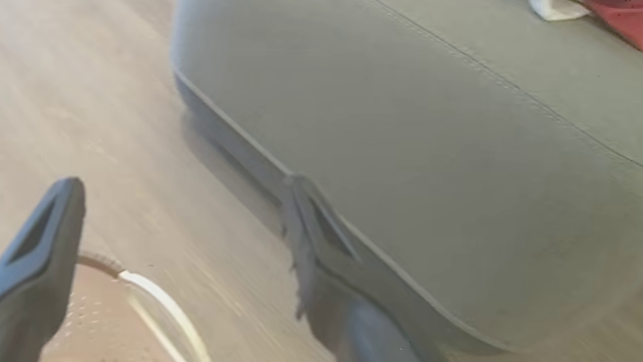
- How far from the camera would you say the point at (564, 229) is in centimeters?
- 47.0 centimeters
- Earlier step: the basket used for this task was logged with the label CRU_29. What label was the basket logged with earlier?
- CRU_29
- depth of the seat located at (444, 85)
[centimeters]
- 47.6 centimeters
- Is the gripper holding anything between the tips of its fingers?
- No, there is nothing held between the fingertips.
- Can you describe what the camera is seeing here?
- A large grey-green upholstered piece with stitched seams sits on a pale wood-look floor. Two dark gripper fingers reach in from the bottom, with a round, perforated pinkish item with a pale rim near the left one. A bit of red and white fabric shows in the top right corner.
- From the seat located at (444, 85), how far is the point at (108, 289) in centimeters?
- 34.8 centimeters
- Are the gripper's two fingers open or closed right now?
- Open, spread apart
